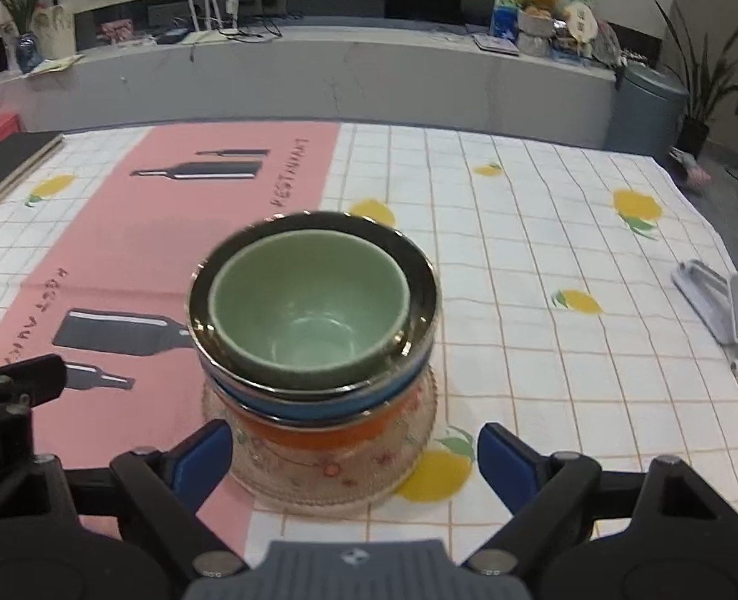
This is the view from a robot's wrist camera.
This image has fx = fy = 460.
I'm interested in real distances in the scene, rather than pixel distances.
The vector from the point at column 365, row 42 to the point at column 485, row 232 has a length of 127.8 cm.
Along the camera's viewing axis, the point at column 612, row 339 is 38.2 cm out.
A straight line from the point at column 612, row 339 to the point at column 670, row 309 would be 10.3 cm long.
